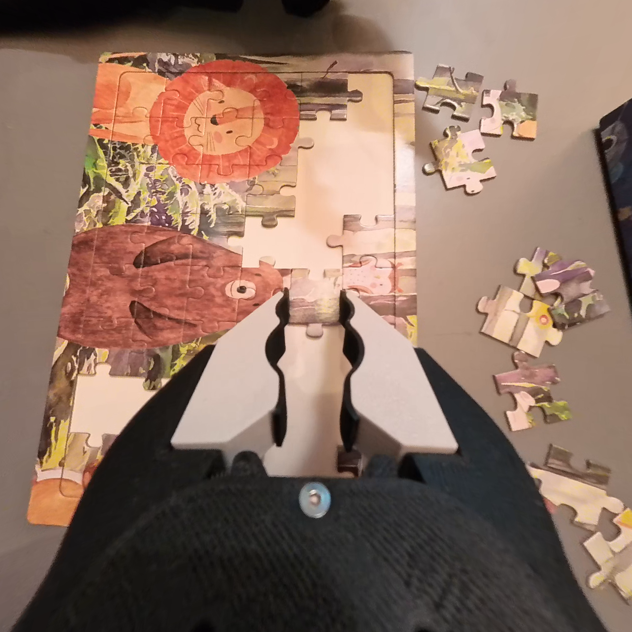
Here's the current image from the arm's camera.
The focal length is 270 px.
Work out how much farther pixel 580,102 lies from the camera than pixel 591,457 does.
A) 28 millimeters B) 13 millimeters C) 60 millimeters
A)
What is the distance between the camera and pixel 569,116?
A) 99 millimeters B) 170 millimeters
B)
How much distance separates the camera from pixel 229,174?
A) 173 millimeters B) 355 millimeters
A)
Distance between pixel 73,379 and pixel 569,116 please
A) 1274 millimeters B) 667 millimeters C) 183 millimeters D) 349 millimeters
D)
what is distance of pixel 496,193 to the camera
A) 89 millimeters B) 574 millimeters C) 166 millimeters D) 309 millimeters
C)
